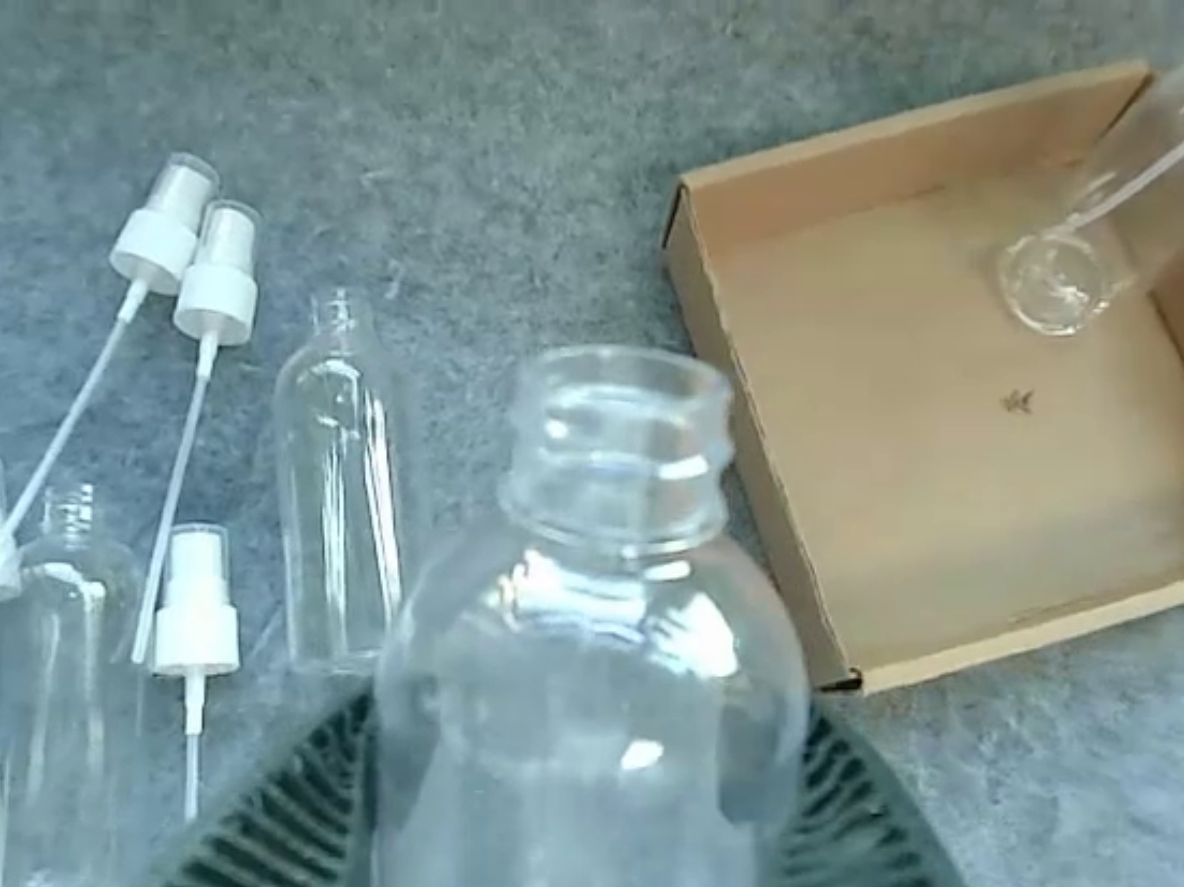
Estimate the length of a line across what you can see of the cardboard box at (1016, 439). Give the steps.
Real size ≈ 15.5 cm
Endpoints: (926, 109), (1070, 637)
Size in pixels = √((1070 − 926)² + (637 − 109)²) = 547 px
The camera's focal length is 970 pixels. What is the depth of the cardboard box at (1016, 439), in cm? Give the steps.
Depth = focal length × real size ÷ size in pixels = 970 × 15.5 ÷ 547 = 27.5 cm
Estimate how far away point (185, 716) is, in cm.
27.3
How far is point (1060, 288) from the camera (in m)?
0.31
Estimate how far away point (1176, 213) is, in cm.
28.7
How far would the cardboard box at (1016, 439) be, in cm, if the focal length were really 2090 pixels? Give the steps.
Depth = focal length × real size ÷ size in pixels = 2090 × 15.5 ÷ 547 = 59.2 cm
